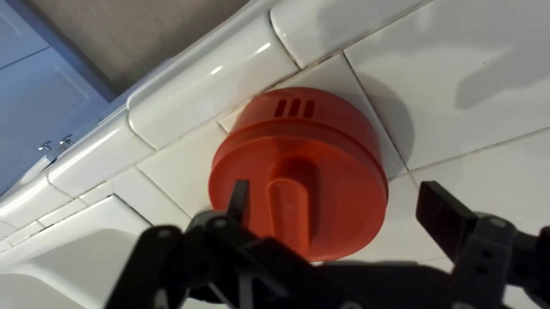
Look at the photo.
Between the surface at (153, 295) and the surface at (306, 163), the distance is 12.3 cm.
Seen from the camera, of the surface at (280, 127) and the surface at (75, 34) the further one is the surface at (75, 34).
The camera sees the surface at (153, 295) at a depth of 8.1 cm.
